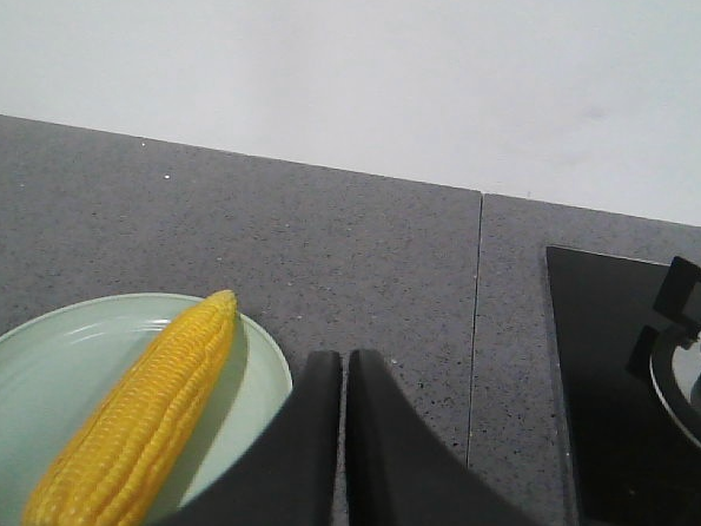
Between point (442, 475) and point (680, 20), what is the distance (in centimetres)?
58.1

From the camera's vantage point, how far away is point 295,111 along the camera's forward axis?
2.118 feet

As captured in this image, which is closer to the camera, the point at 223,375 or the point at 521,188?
the point at 223,375

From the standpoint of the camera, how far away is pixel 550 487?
0.332m

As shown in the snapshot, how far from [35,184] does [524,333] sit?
492 millimetres

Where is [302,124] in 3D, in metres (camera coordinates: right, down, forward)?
(-0.054, -0.156, 0.653)

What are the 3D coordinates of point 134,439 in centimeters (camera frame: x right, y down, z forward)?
(-10.3, 8.4, 28.2)

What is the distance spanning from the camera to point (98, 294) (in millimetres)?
450

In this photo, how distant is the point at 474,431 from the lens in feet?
1.182

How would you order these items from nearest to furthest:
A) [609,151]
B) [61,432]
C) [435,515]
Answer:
[435,515], [61,432], [609,151]

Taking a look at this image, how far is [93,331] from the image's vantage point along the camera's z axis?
394 millimetres

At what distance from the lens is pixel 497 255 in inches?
21.04

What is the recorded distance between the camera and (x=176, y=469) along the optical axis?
0.320m

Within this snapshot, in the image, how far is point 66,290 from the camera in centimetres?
45.2

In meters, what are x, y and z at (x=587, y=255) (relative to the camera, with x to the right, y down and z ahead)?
(0.217, -0.007, 0.541)

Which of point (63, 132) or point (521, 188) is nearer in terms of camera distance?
point (521, 188)

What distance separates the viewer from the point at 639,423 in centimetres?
37.6

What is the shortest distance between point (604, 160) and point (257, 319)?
40.3 centimetres

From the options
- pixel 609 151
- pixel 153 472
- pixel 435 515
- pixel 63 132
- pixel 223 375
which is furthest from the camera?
pixel 63 132

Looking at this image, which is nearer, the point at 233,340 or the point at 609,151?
the point at 233,340

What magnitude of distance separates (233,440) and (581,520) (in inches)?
7.59

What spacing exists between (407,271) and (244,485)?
0.436 metres

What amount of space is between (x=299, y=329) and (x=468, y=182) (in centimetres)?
31.1
